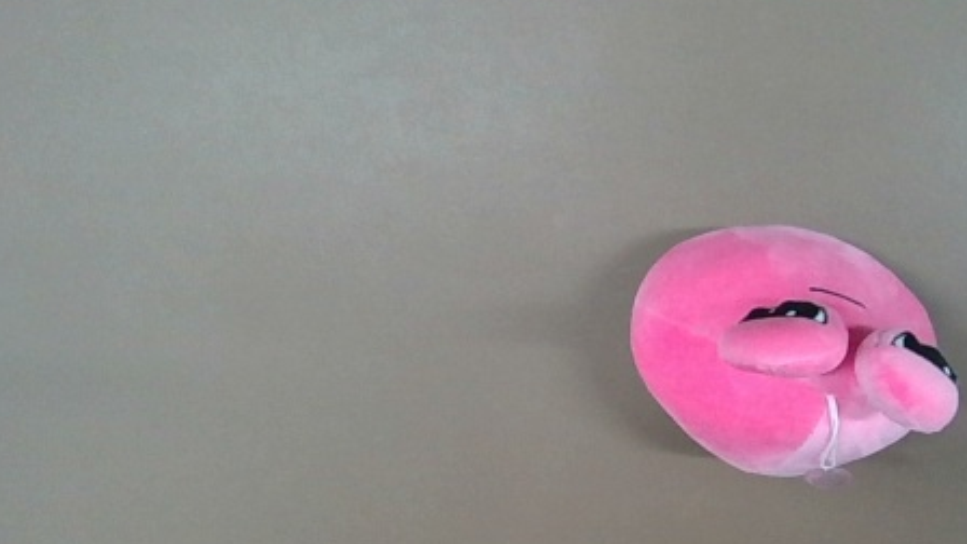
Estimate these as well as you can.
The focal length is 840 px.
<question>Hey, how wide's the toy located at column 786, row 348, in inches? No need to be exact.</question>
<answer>6 in</answer>
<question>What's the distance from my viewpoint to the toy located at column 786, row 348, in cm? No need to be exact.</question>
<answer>40 cm</answer>
